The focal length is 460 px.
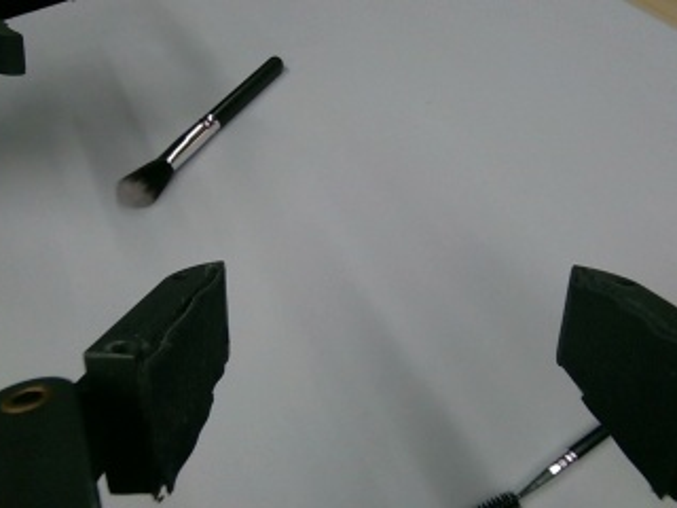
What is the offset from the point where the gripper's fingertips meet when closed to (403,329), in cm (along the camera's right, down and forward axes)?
(2.1, 3.1, 11.5)

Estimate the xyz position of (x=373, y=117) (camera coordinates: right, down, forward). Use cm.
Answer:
(2.4, -9.2, 30.8)

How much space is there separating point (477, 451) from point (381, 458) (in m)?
0.041

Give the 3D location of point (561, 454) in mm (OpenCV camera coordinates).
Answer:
(94, 84, 190)

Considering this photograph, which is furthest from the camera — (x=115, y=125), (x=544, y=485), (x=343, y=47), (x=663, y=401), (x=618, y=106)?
(x=343, y=47)

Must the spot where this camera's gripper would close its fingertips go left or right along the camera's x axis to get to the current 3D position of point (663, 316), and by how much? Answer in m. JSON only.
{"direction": "right", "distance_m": 0.043}

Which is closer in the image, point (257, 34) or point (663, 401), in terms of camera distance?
point (663, 401)

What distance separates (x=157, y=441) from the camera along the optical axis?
0.068m

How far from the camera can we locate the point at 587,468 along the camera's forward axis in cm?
18.6

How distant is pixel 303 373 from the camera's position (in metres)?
0.220

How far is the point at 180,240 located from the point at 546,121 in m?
0.239

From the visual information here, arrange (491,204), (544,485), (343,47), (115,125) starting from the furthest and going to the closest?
(343,47)
(115,125)
(491,204)
(544,485)

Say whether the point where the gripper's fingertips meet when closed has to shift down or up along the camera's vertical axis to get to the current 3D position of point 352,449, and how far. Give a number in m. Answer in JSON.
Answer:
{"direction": "down", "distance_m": 0.079}

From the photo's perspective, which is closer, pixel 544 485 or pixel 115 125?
pixel 544 485

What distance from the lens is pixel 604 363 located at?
0.086 meters

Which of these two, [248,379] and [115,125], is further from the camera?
[115,125]

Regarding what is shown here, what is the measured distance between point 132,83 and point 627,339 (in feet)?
1.225

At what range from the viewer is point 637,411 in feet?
0.252

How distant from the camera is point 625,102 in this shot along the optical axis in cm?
29.3

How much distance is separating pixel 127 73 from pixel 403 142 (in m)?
0.227

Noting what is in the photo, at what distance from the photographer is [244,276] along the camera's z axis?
253mm

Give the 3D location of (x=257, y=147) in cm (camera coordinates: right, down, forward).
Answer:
(-5.3, -7.0, 30.4)

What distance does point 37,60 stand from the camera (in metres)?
0.381

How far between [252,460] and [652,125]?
0.981ft

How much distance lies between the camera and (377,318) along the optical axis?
0.231m

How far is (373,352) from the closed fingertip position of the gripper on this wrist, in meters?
0.118

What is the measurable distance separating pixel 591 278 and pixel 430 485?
0.136 m
